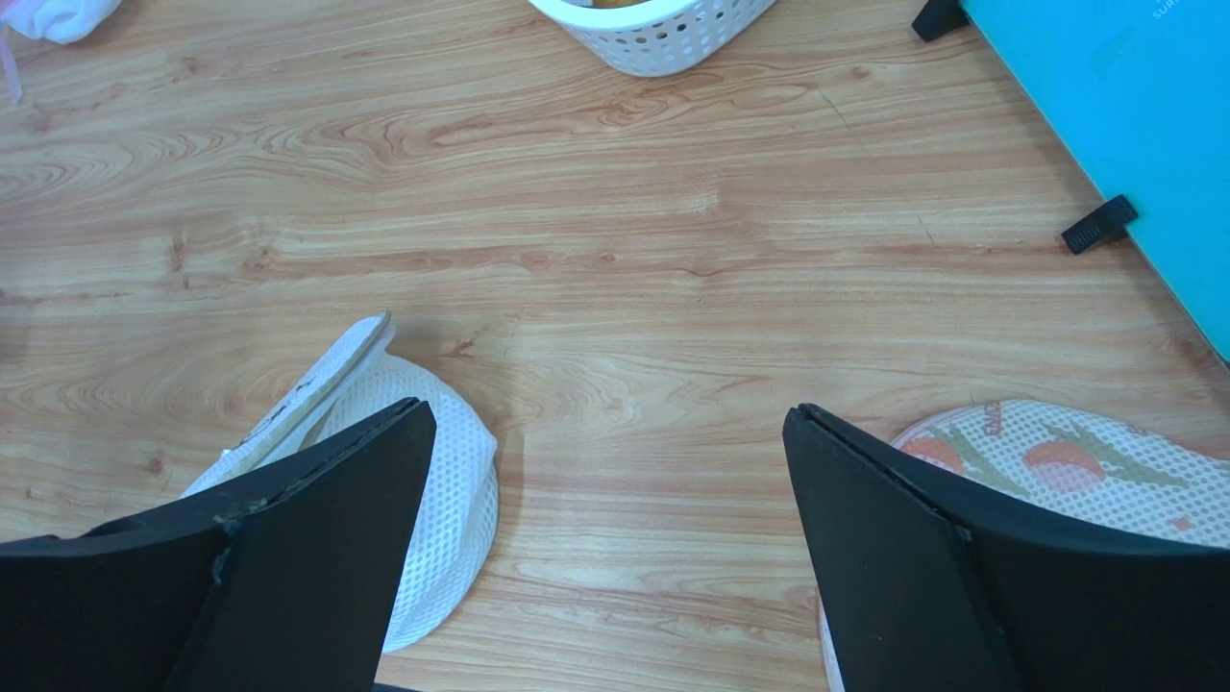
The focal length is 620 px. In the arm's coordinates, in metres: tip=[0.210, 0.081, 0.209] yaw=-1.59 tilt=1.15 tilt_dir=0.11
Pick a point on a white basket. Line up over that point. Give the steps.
White basket: at (655, 37)
Spot straight below the gripper: (712, 462)
Error right in the picture ≈ -0.012 m
Error up in the picture ≈ 0.227 m
Picture right, in the arm's axes = (cos(yaw), sin(yaw)) = (cos(-1.59), sin(-1.59)) = (-0.019, -1.000)
Picture up, in the arm's axes = (-sin(yaw), cos(yaw)) = (1.000, -0.019)
Move = error right × picture right + error up × picture up = -0.012 × (-0.019, -1.000) + 0.227 × (1.000, -0.019) = (0.227, 0.008) m
New position = tip + move = (0.210, 0.081) + (0.227, 0.008) = (0.437, 0.089) m
Distance to move = √(0.227² + 0.008²) = 0.227 m
Lined up before the move (within 0.02 m)? 0.227 ≥ 0.02, so no
